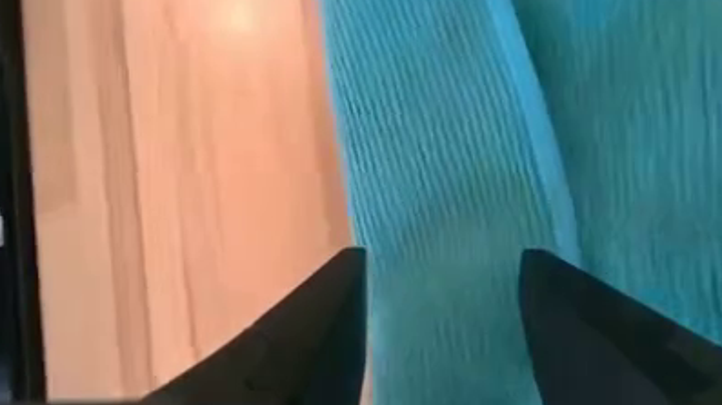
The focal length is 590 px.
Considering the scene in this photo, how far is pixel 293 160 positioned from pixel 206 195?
0.043 meters

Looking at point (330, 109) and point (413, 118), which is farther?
point (330, 109)

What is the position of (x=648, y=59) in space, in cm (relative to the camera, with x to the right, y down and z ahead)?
(5.3, -2.7, 10.5)

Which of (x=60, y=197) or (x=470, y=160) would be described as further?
(x=60, y=197)

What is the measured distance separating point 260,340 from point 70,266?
0.226m

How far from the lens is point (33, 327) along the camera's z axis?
29.1 centimetres

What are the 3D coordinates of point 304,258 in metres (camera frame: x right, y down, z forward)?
(-0.016, 0.016, 0.170)

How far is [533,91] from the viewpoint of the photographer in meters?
0.118

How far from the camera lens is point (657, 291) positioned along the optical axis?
105 millimetres

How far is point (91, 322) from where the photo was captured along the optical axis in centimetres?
25.3

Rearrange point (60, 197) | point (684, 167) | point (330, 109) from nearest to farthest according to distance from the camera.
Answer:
point (684, 167)
point (330, 109)
point (60, 197)

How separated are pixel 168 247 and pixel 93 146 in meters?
0.067

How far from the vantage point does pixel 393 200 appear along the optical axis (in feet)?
0.460

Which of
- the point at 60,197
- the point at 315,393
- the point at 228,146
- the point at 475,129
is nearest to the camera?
the point at 315,393

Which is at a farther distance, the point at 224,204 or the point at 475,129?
the point at 224,204

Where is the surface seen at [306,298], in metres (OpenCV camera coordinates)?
(-0.007, 0.013, 0.083)

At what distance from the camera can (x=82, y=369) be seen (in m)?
0.258

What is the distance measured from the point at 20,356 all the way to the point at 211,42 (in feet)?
0.638

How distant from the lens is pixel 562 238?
0.379ft

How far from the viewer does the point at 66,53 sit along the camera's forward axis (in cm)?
26.8

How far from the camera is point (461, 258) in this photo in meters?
0.130
